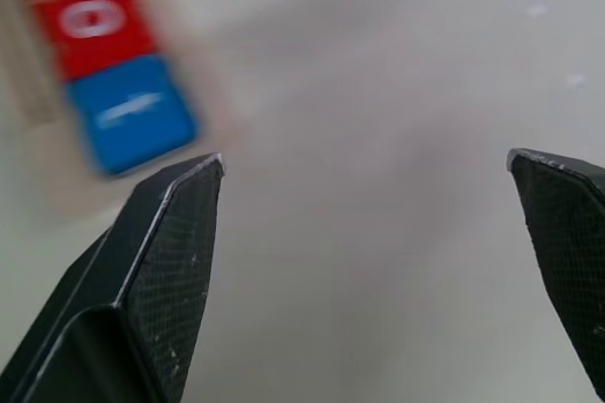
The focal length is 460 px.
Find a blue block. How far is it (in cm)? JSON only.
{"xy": [135, 117], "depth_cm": 14.1}
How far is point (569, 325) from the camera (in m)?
0.08
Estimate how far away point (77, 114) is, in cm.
13.9
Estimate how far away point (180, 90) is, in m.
0.15
